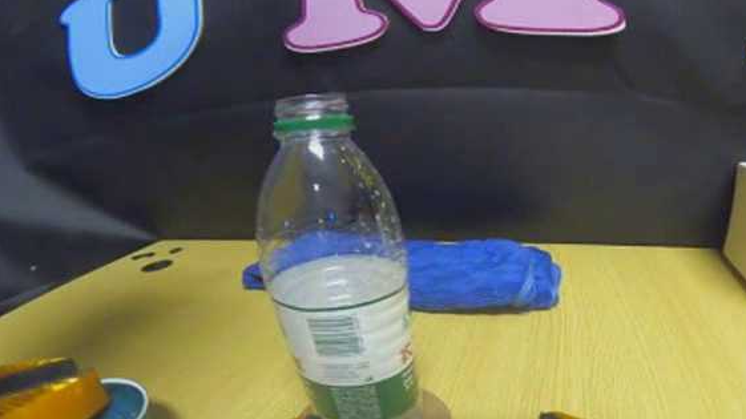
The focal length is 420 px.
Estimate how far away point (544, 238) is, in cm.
57.1
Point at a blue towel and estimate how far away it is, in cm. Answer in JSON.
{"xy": [472, 276], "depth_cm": 41.2}
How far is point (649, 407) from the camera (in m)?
0.247
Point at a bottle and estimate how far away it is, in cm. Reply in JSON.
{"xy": [331, 238], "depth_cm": 16.4}
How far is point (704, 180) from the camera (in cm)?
46.7
